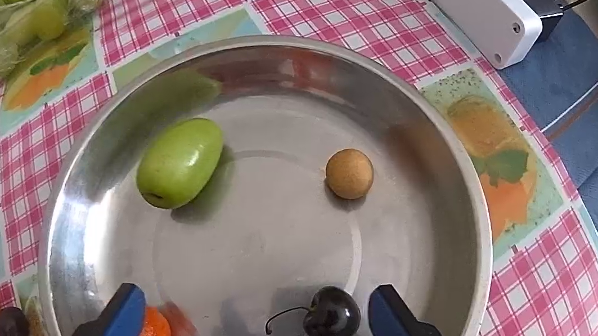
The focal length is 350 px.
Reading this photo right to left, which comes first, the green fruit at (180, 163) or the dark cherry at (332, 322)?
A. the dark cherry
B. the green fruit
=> A. the dark cherry
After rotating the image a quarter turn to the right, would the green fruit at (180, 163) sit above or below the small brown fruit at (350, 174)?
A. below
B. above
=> B. above
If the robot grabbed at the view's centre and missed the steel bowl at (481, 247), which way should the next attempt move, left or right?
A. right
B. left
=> A. right
